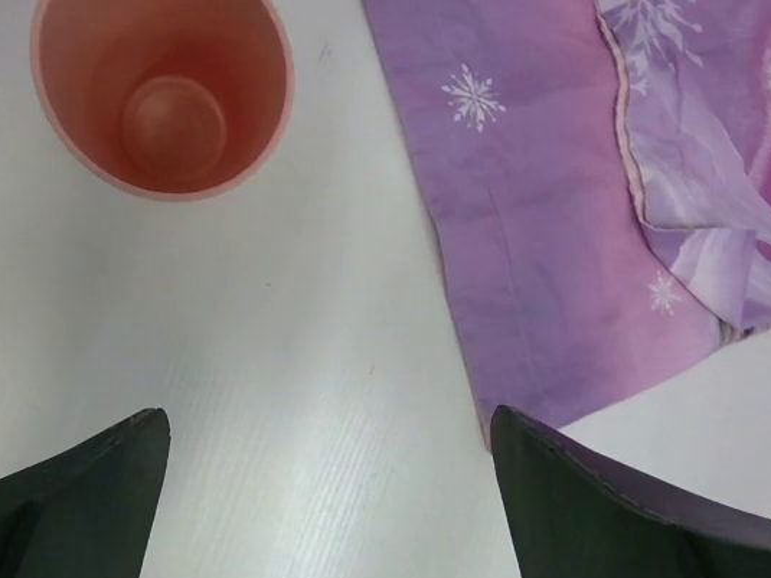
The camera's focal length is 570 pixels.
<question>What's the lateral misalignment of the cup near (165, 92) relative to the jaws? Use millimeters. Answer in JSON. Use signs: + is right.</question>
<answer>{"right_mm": -93}</answer>
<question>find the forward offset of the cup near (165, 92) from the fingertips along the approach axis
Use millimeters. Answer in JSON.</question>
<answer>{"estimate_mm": 229}</answer>
